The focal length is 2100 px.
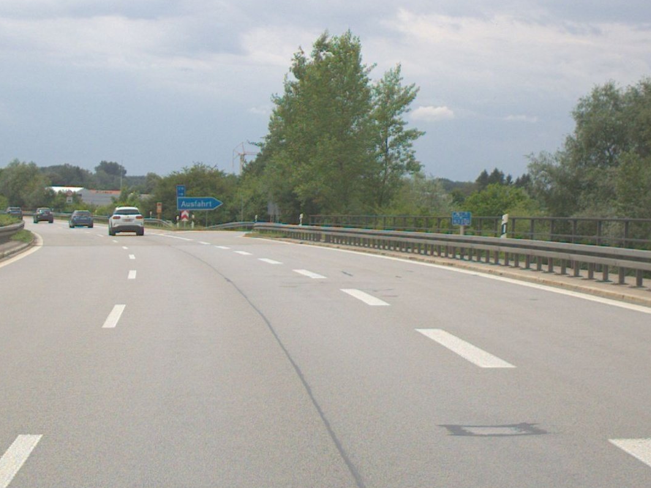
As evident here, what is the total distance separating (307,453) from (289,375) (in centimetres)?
584

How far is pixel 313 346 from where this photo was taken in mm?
22598

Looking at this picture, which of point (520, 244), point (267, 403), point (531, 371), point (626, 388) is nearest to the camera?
point (267, 403)

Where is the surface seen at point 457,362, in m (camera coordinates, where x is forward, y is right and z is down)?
(20.14, 1.26, 1.13)

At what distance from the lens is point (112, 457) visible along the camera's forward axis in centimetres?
1267

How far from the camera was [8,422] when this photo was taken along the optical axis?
14.6 m

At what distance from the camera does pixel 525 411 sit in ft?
50.8

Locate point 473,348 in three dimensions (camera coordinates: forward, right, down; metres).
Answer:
(22.14, 1.55, 1.09)

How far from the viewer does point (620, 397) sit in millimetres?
16442

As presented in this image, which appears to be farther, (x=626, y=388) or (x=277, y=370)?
(x=277, y=370)

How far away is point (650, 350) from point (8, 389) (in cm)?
738

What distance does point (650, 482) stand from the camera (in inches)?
452

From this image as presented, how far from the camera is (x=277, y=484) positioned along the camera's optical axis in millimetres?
11453

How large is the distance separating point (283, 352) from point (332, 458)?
880cm

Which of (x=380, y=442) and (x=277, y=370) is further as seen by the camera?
(x=277, y=370)

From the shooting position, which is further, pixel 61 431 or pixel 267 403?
pixel 267 403

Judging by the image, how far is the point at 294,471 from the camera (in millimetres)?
11969

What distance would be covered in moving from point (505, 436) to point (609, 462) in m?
1.57

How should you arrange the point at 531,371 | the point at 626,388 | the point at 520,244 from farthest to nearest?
1. the point at 520,244
2. the point at 531,371
3. the point at 626,388

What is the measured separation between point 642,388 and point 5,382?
534 centimetres

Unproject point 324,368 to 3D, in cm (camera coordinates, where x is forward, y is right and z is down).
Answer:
(1952, -1, 115)

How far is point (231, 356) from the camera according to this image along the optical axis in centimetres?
2090

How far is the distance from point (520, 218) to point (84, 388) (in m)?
30.7
